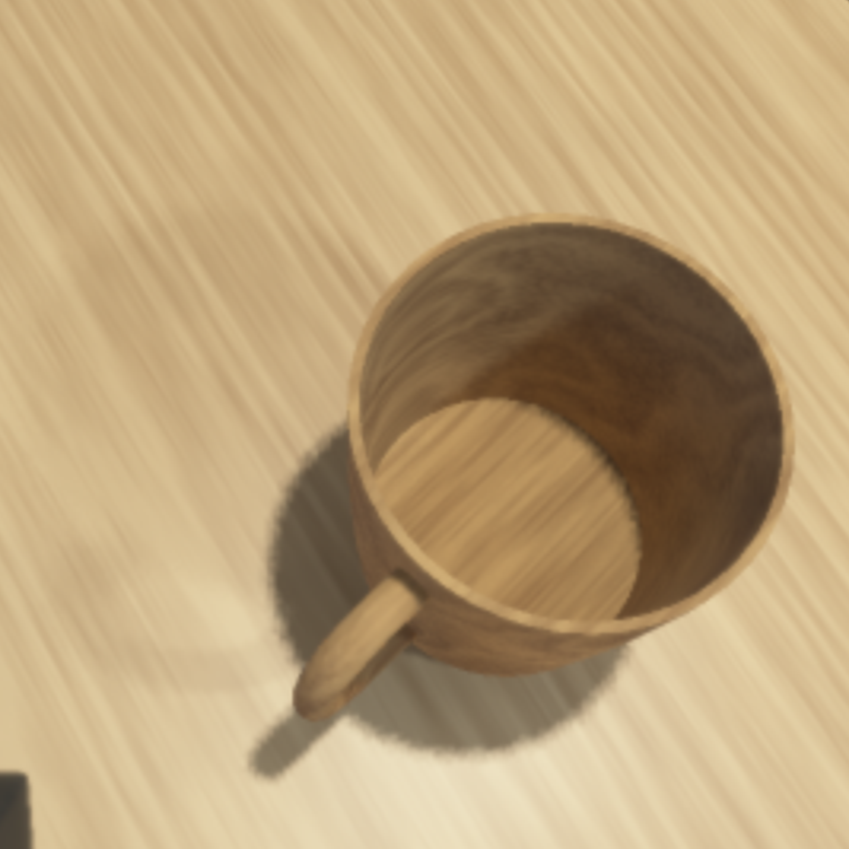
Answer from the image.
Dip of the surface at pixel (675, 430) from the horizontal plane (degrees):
84
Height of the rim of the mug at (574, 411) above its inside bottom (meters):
0.082
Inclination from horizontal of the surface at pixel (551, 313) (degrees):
85
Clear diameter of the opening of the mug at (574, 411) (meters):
0.093
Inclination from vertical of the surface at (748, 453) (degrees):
4
